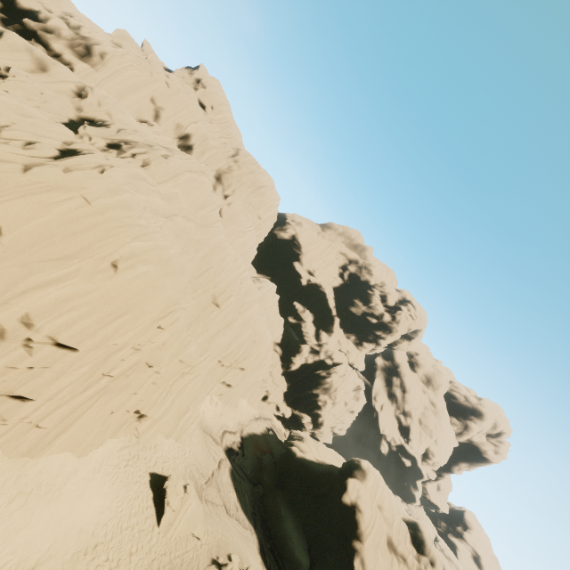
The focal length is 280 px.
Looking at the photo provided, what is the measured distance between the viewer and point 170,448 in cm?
2286

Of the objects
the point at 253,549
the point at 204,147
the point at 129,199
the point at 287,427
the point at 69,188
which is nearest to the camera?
the point at 69,188

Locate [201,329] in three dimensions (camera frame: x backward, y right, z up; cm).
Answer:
(-2645, -773, -417)

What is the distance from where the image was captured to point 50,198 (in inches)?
434

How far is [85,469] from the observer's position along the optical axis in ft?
49.9

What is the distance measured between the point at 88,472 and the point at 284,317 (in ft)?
146

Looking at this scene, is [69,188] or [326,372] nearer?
[69,188]

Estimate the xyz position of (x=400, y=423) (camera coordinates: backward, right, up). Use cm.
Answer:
(-6600, 2671, -3207)

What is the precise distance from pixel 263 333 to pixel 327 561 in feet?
78.6

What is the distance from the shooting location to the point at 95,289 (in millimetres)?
11734

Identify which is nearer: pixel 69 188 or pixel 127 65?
pixel 69 188

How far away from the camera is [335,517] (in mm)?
27812

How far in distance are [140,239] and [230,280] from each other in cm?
1711

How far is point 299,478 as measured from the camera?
104 feet

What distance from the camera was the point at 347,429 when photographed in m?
62.8

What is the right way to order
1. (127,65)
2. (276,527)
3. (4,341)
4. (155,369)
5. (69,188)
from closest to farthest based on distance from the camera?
(4,341) < (69,188) < (155,369) < (276,527) < (127,65)

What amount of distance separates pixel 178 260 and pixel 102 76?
2784 cm

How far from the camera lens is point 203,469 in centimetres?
2483

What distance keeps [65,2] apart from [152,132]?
1354 inches

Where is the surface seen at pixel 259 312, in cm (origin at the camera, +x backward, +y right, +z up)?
(-4225, -376, -403)

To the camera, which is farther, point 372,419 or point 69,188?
point 372,419

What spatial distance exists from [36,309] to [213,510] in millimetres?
21158

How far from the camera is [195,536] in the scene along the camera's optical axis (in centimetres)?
1919
